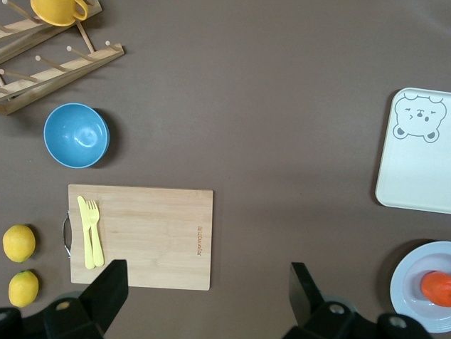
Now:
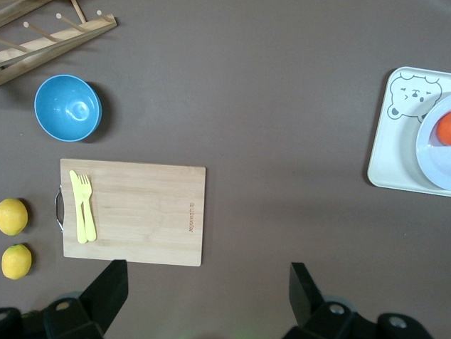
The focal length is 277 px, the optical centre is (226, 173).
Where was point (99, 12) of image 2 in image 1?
[107, 43]
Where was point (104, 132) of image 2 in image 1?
[111, 158]
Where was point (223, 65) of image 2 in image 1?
[229, 90]
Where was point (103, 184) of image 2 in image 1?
[111, 208]
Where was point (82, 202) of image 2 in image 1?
[89, 227]
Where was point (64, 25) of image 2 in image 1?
[73, 56]
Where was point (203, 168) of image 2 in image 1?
[211, 191]
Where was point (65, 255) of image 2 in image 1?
[73, 281]
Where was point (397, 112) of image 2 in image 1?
[402, 132]
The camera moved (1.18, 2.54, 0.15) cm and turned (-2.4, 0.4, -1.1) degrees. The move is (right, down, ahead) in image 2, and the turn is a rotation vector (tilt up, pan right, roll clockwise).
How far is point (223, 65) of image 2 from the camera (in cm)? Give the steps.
In image 1: (229, 90)
Lens distortion: small
Without the rotation = (229, 90) rotated by (2.4, -0.4, 1.1) degrees = (229, 77)
Shift in y = 77 - 65 = 12 px
Pixels from centre = 77 - 173 = -96 px
Depth = (focal length × move down - pixels from centre × move ahead) / shift = (277 × 2.54 - (-96) × 0.15) / 12 = (703.58 - (-14.4)) / 12 = 717.98 / 12 = 59.8 cm
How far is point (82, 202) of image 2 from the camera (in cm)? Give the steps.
In image 1: (89, 227)
Lens distortion: small
Without the rotation = (89, 227) rotated by (2.4, -0.4, 1.1) degrees = (87, 213)
Shift in y = 213 - 202 = 11 px
Pixels from centre = 213 - 173 = 40 px
Depth = (focal length × move down - pixels from centre × move ahead) / shift = (277 × 2.54 - 40 × 0.15) / 11 = (703.58 - 6) / 11 = 697.58 / 11 = 63.4 cm
